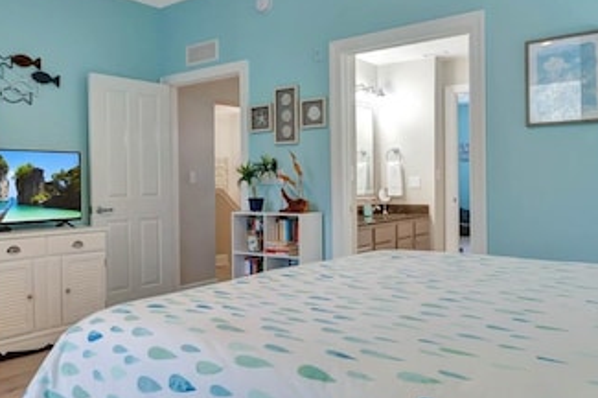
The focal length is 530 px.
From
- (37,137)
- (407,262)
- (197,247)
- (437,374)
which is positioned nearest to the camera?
(437,374)

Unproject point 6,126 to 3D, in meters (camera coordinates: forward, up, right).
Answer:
(3.65, 0.55, -2.20)

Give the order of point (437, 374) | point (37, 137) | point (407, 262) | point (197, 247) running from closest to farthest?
point (437, 374) < point (407, 262) < point (37, 137) < point (197, 247)

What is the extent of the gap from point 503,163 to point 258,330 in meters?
2.50

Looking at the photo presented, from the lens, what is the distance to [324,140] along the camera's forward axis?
3.96 metres

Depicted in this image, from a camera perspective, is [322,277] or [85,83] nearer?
[322,277]

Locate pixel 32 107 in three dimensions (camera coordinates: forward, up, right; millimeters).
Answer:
(3813, 710, -2079)

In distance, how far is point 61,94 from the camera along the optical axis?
4.03 meters

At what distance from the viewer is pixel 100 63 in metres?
4.33

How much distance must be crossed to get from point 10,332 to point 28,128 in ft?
5.13

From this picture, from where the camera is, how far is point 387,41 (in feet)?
12.0

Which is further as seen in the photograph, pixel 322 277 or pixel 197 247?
pixel 197 247

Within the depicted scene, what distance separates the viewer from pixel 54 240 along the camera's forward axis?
11.2 feet

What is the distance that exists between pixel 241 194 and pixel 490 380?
3498mm

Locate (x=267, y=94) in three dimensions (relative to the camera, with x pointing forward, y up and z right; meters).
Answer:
(4.21, 0.83, -0.27)

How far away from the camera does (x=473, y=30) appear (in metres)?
3.36

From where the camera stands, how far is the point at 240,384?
1024 mm

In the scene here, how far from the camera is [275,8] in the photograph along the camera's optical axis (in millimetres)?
4124

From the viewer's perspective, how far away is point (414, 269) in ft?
6.98

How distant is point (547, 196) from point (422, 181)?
8.80ft

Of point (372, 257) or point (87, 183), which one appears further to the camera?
point (87, 183)

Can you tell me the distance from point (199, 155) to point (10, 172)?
2.27 m

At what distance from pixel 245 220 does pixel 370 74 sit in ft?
8.40
